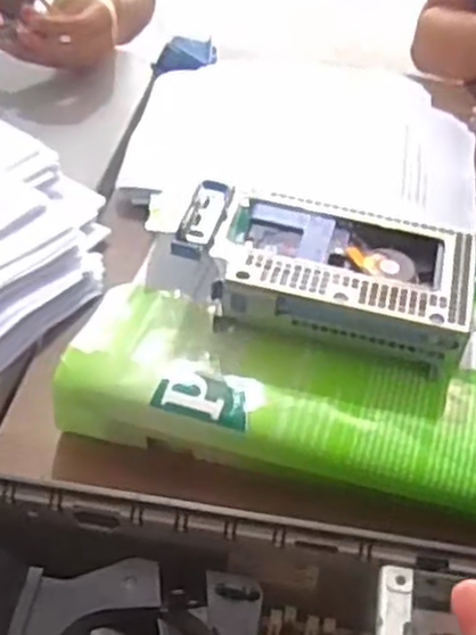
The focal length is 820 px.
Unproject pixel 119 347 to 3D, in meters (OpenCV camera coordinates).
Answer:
(-0.076, 0.021, 0.526)

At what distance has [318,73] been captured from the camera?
3.163 feet

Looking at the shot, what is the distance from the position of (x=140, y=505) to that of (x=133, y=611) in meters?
0.051

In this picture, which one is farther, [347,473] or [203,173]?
[203,173]

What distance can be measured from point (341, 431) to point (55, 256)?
265mm

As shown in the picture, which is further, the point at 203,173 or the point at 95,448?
the point at 203,173

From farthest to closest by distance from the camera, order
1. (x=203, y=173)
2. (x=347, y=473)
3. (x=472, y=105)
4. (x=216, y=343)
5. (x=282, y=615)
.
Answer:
(x=472, y=105) → (x=203, y=173) → (x=216, y=343) → (x=347, y=473) → (x=282, y=615)

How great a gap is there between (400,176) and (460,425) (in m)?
0.362

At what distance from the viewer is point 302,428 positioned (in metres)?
0.485

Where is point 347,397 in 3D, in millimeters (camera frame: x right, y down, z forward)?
(69, 51, 511)

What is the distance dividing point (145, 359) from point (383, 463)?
6.45 inches

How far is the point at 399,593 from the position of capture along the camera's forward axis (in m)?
0.365

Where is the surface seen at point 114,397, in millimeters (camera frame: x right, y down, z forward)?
(-76, 50, 505)

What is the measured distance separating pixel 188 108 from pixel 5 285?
34.8cm

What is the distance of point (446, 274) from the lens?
54.3 cm

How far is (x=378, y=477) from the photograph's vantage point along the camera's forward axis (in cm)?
47.5

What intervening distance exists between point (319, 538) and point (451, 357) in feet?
0.584

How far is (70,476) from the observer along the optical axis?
1.732ft

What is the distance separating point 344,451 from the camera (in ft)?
1.571

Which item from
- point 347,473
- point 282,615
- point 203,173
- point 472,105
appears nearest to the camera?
point 282,615

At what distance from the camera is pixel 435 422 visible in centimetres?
50.0

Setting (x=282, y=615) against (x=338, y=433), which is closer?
(x=282, y=615)

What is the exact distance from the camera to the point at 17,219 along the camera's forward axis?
0.632m
